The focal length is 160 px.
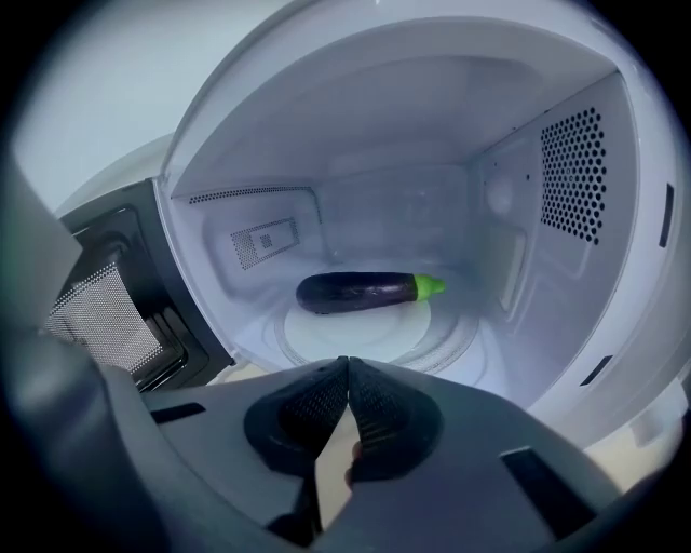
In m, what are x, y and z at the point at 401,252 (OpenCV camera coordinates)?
(0.096, -0.049, 0.289)

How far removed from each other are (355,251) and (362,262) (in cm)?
3.0

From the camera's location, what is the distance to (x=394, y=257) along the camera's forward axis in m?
0.299

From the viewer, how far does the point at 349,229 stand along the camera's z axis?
1.040ft

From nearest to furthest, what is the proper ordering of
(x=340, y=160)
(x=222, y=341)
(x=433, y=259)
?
(x=222, y=341), (x=340, y=160), (x=433, y=259)

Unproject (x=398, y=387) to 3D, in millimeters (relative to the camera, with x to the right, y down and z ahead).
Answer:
(24, 51, 67)

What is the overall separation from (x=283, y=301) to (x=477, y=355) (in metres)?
0.258

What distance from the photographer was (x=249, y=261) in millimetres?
216

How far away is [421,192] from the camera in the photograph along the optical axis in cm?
22.7

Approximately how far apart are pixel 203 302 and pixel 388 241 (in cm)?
29.4

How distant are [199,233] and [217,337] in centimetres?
12.5

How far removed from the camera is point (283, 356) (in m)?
0.156

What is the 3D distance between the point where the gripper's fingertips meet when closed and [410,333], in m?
0.088

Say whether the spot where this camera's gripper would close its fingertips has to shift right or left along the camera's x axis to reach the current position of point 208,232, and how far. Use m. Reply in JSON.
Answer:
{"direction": "left", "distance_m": 0.152}

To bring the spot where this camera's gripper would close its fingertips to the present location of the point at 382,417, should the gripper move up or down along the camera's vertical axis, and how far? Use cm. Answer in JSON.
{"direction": "down", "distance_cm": 2.1}

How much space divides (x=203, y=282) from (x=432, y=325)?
0.839 feet

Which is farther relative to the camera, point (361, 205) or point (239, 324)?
point (361, 205)

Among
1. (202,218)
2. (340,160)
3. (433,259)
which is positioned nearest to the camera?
(202,218)

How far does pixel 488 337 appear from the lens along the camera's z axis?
0.415ft

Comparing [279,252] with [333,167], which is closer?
[333,167]

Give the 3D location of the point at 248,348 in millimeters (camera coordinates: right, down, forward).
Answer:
(-119, 83, 169)

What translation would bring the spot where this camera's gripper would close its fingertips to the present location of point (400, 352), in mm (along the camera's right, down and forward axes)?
(55, 16, 36)

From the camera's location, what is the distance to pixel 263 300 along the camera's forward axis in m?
0.231

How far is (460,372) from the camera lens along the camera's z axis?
109 mm

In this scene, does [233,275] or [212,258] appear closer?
[212,258]

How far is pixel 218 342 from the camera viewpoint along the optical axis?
0.546ft

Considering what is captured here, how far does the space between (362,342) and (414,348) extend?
52mm
